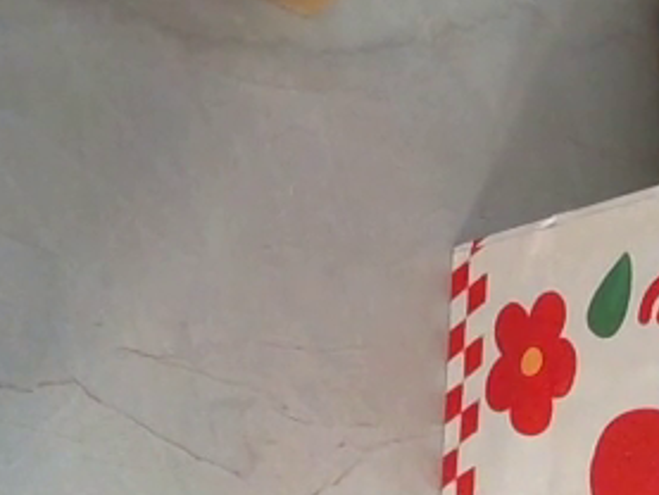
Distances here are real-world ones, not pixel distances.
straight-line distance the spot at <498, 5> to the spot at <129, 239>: 7.8 in
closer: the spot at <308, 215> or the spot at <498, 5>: the spot at <308, 215>
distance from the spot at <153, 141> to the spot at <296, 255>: 2.4 in
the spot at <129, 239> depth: 11.4 in
